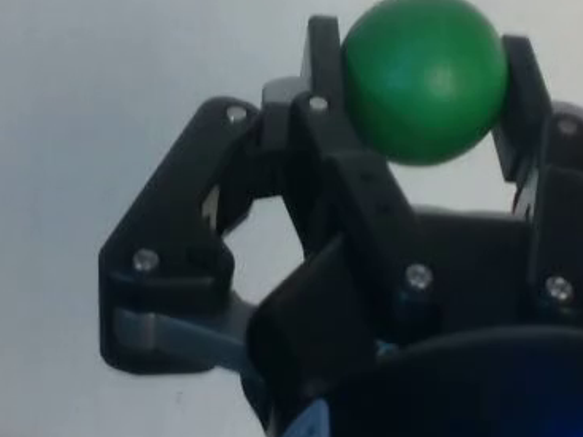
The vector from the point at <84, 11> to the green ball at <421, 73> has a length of 0.33m.
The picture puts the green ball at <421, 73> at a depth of 0.19m.
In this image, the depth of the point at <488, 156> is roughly 0.51m.
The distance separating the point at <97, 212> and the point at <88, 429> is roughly 0.18m.
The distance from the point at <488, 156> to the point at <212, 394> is 0.24m.
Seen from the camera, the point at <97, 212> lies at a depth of 0.55m.
